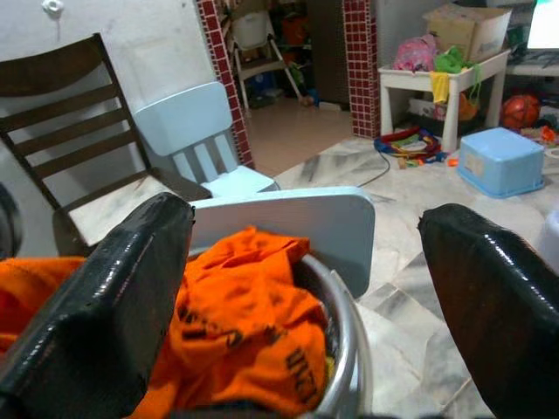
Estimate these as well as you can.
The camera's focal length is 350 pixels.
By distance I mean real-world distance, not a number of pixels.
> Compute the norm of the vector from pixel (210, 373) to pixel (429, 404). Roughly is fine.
30 inches
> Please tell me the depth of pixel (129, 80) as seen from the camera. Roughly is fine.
48 inches
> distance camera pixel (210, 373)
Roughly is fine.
11 inches
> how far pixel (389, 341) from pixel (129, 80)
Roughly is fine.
47 inches
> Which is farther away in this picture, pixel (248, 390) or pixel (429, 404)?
pixel (429, 404)
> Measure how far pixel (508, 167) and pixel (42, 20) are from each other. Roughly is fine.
65 inches
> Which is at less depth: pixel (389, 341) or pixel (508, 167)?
pixel (389, 341)
